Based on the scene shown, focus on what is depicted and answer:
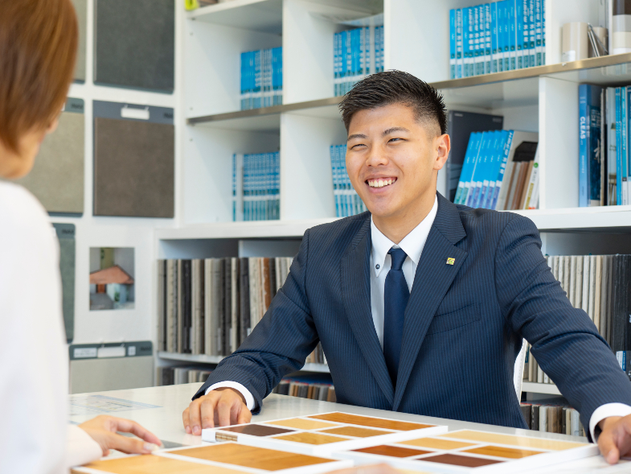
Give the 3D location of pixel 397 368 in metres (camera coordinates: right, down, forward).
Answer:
(0.18, 0.29, 1.72)

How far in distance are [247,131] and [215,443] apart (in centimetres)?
262

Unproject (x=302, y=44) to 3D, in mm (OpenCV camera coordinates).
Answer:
(-52, -774, 3161)

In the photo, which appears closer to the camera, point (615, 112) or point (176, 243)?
point (615, 112)

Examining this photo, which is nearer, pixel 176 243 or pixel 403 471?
pixel 403 471

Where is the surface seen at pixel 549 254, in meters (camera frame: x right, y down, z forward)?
(0.73, 0.05, 2.44)

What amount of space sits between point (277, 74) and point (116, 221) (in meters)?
0.94

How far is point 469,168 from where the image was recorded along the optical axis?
2722mm

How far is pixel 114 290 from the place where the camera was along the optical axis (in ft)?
11.0

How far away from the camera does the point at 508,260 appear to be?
5.53 feet

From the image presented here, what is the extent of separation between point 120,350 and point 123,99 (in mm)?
1073

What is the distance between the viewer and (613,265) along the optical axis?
88.8 inches

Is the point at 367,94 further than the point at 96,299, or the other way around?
the point at 96,299

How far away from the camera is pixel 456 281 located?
173 cm

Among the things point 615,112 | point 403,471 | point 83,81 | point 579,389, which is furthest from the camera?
point 83,81

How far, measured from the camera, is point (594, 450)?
116 cm

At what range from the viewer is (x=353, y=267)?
185 centimetres

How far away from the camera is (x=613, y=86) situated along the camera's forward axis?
2.51 m

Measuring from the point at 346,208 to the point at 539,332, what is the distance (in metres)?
1.66

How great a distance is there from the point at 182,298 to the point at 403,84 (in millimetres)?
1814

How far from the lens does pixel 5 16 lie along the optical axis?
656 mm

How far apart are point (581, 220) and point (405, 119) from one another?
0.73 m

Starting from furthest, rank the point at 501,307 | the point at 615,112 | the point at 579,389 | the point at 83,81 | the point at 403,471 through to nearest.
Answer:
the point at 83,81
the point at 615,112
the point at 501,307
the point at 579,389
the point at 403,471
